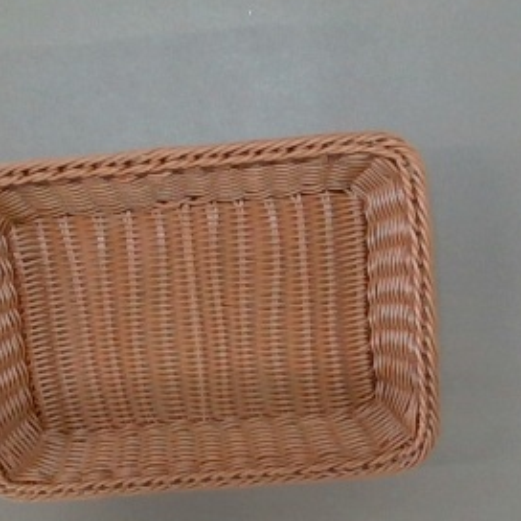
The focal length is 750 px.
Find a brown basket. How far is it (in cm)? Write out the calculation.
Position in the image: (207, 317)
Edge pixels: (176, 150), (205, 486)
Size in the image = √((205 − 176)² + (486 − 150)²) = 337 px
True size ≈ 24.0 cm
Distance from the camera = focal length × true size / size in the image = 750 × 24.0 / 337 = 53.4 cm
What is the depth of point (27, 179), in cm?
51.1
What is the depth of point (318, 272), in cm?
57.4
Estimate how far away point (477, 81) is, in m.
0.55
